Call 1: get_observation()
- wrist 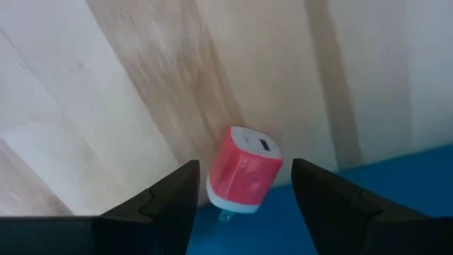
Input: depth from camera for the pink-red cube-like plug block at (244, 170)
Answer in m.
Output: In camera coordinates, the pink-red cube-like plug block at (244, 170) has a depth of 0.105 metres.
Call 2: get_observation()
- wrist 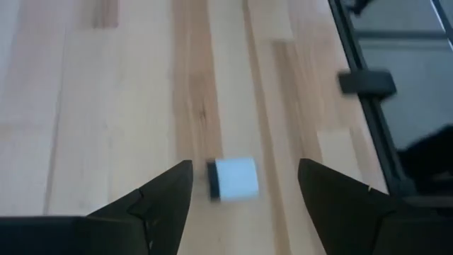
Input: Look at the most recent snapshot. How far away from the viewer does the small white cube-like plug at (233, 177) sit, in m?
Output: The camera is separated from the small white cube-like plug at (233, 177) by 0.160 metres.
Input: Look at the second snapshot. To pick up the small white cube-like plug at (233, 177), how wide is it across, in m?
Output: Width-wise, the small white cube-like plug at (233, 177) comes in at 0.035 metres.
